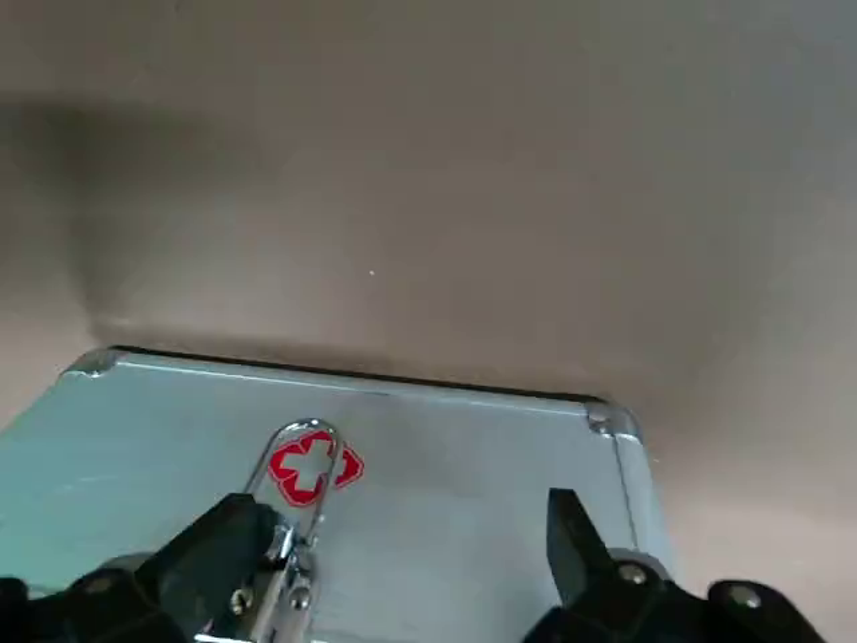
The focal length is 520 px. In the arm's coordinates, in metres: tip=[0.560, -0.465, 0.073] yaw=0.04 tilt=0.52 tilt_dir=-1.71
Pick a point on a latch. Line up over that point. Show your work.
Latch: at (289, 548)
Where the gripper would land: (430, 349)
Offset right in the image: about -0.029 m
Offset up in the image: about -0.001 m
Image right, in the arm's axes = (cos(yaw), sin(yaw)) = (cos(0.04), sin(0.04)) = (0.999, 0.040)
Image up, in the arm's axes = (-sin(yaw), cos(yaw)) = (-0.040, 0.999)
Move = offset right * image right + offset up * image up = -0.029 * (0.999, 0.040) + (-0.001) * (-0.040, 0.999) = (-0.029, -0.002) m
Target = tip + move = (0.560, -0.465) + (-0.029, -0.002) = (0.531, -0.467) m
Length of the move = sqrt((-0.029)^2 + (-0.002)^2) = 0.029 m
Already lined up (within 0.02 m)? 0.029 >= 0.02, so no
